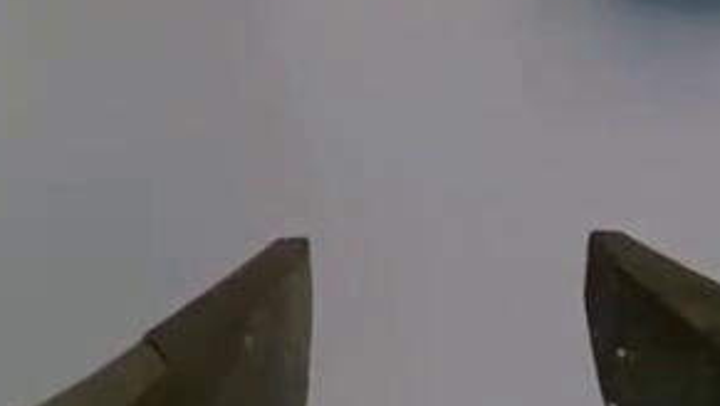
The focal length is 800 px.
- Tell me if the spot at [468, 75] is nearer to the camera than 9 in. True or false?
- false
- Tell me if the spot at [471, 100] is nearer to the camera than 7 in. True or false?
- false
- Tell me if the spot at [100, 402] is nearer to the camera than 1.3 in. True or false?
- false
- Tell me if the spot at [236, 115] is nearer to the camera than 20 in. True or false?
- true
